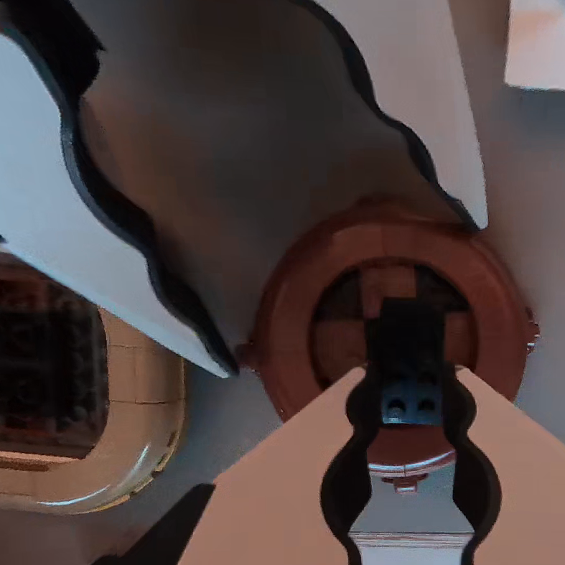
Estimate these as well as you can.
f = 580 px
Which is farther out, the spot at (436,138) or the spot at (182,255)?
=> The spot at (182,255)
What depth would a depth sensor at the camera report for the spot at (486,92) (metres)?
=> 0.176 meters
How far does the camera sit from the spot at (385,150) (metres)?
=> 0.184 meters
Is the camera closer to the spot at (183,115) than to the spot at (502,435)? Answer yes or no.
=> No
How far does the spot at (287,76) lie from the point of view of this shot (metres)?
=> 0.192 meters
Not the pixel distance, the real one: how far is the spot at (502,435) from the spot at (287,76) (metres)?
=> 0.132 meters
